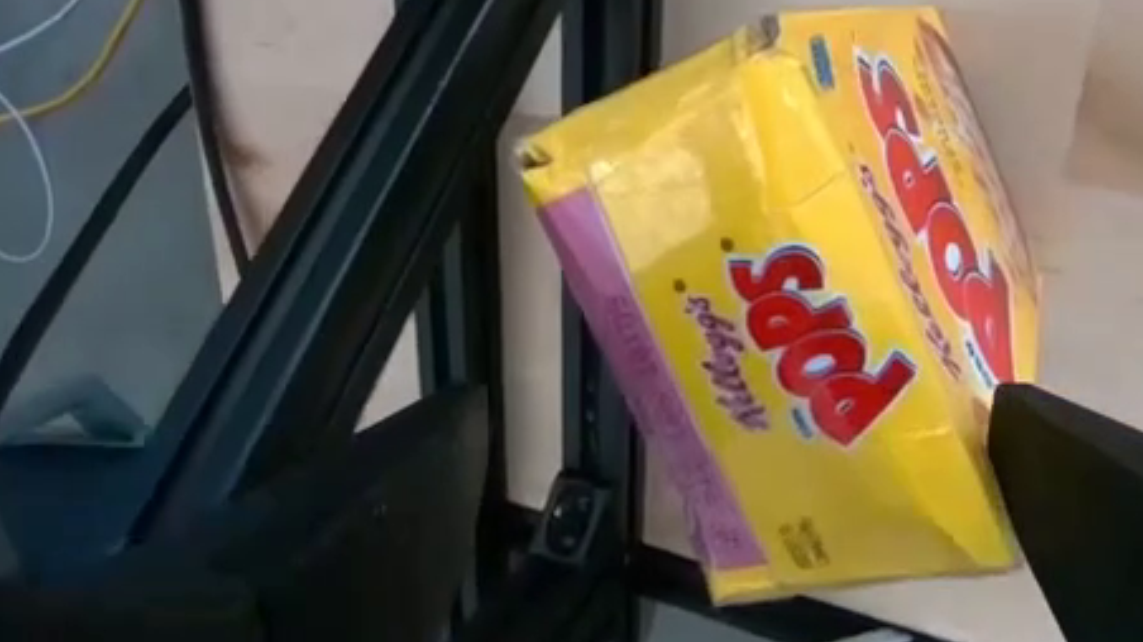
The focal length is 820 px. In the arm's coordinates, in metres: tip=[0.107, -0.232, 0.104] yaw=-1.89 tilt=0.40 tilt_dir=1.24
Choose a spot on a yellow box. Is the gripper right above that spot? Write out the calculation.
Yellow box: at (807, 296)
Spot straight below the gripper: (756, 415)
Error right in the image ≈ 0.005 m
Error up in the image ≈ 0.019 m
Image right, in the arm's axes = (cos(yaw), sin(yaw)) = (cos(-1.89), sin(-1.89)) = (-0.314, -0.949)
Image up, in the arm's axes = (-sin(yaw), cos(yaw)) = (0.949, -0.314)
Move = error right · image right + error up · image up = 0.005 · (-0.314, -0.949) + 0.019 · (0.949, -0.314) = (0.016, -0.011) m
Goal = tip + move = (0.107, -0.232) + (0.016, -0.011) = (0.123, -0.243) m
Length of the move = √(0.016² + (-0.011)²) = 0.019 m
Lined up (within 0.02 m)? 0.019 < 0.02, so yes
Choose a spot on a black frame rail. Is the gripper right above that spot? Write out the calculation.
Black frame rail: at (408, 200)
Spot straight below the gripper: (756, 415)
Error right in the image ≈ -0.068 m
Error up in the image ≈ 0.021 m
Image right, in the arm's axes = (cos(yaw), sin(yaw)) = (cos(-1.89), sin(-1.89)) = (-0.314, -0.949)
Image up, in the arm's axes = (-sin(yaw), cos(yaw)) = (0.949, -0.314)
Move = error right · image right + error up · image up = -0.068 · (-0.314, -0.949) + 0.021 · (0.949, -0.314) = (0.041, 0.058) m
Goal = tip + move = (0.107, -0.232) + (0.041, 0.058) = (0.148, -0.174) m
Length of the move = √(0.041² + 0.058²) = 0.071 m
Lined up (within 0.02 m)? 0.071 ≥ 0.02, so no
